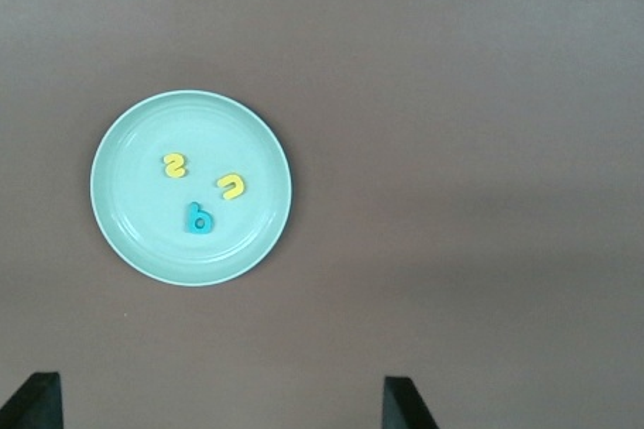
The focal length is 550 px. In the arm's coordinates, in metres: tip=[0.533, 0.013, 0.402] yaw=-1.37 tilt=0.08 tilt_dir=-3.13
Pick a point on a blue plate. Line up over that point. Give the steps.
Blue plate: at (164, 212)
Going straight down, the gripper lands at: (254, 175)
Error right in the image ≈ -0.093 m
Error up in the image ≈ -0.038 m
Image right, in the arm's axes = (cos(yaw), sin(yaw)) = (cos(-1.37), sin(-1.37)) = (0.199, -0.980)
Image up, in the arm's axes = (-sin(yaw), cos(yaw)) = (0.980, 0.199)
Move = error right * image right + error up * image up = -0.093 * (0.199, -0.980) + (-0.038) * (0.980, 0.199) = (-0.056, 0.084) m
Target = tip + move = (0.533, 0.013) + (-0.056, 0.084) = (0.477, 0.097) m
Length of the move = sqrt((-0.056)^2 + 0.084^2) = 0.101 m
Lined up before the move (within 0.02 m)? 0.101 >= 0.02, so no
